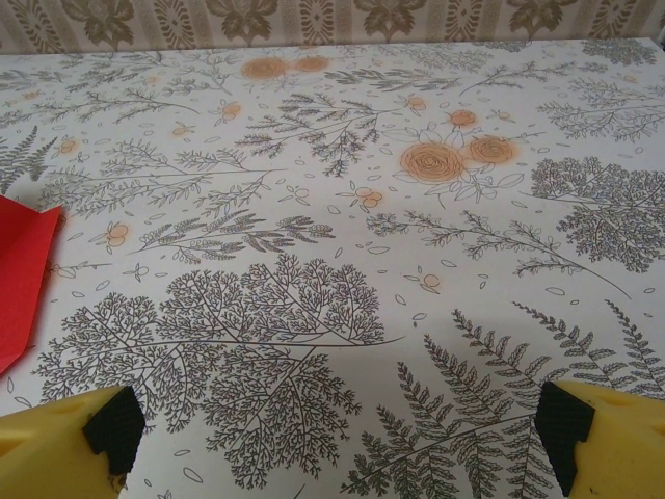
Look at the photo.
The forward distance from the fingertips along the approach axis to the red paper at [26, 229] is 15 cm.
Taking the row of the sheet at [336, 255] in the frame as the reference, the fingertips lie below it.
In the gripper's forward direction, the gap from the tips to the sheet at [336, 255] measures 12 cm.
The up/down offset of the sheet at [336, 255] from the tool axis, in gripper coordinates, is 2 cm down.
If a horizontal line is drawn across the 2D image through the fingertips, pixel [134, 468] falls below it.
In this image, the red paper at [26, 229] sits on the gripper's left.
